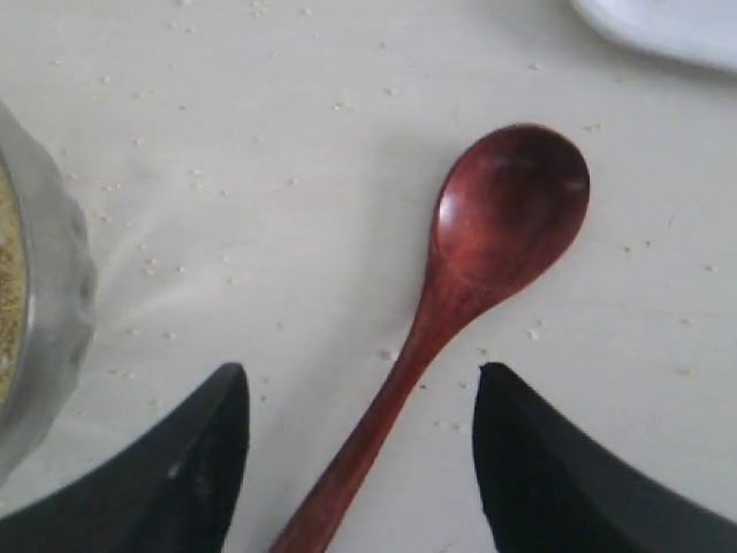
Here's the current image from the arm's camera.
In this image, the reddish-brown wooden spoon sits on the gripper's right.
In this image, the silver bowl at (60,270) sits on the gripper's left.
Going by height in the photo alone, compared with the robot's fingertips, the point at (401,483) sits lower.
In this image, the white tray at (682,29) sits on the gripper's right.
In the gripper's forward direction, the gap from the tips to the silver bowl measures 1.1 in.
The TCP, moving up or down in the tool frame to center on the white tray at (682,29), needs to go 2.9 in up.
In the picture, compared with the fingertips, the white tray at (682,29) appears higher.
